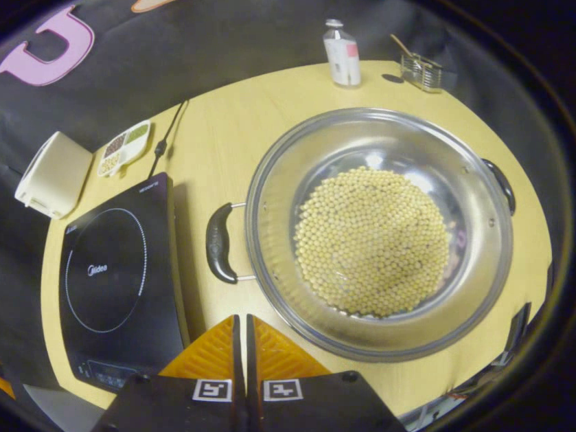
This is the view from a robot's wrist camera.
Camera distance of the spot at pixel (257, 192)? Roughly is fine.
About 201 millimeters.

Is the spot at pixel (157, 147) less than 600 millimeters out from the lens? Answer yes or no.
Yes.

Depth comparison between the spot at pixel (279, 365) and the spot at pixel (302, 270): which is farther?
The spot at pixel (302, 270).

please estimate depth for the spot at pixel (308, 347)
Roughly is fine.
About 191 millimeters.

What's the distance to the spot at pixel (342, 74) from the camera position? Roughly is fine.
About 341 millimeters.

